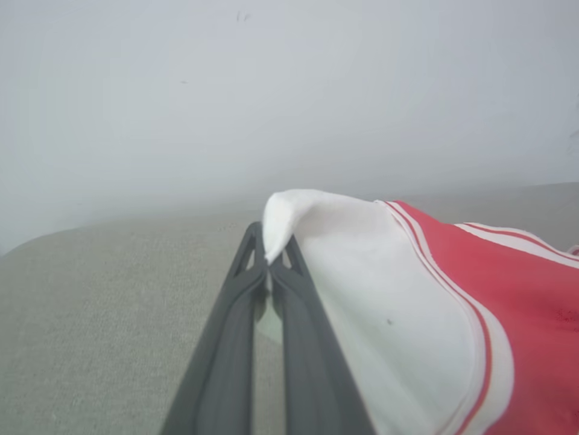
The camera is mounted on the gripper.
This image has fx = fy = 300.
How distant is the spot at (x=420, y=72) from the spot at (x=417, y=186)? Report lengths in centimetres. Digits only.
25.7
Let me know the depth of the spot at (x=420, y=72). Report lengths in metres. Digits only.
0.530
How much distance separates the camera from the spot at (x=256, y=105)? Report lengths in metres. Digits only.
0.524
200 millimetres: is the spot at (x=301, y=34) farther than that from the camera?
Yes.
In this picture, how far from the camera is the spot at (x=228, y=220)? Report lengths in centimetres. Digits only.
45.9
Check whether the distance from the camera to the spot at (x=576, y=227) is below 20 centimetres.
No.
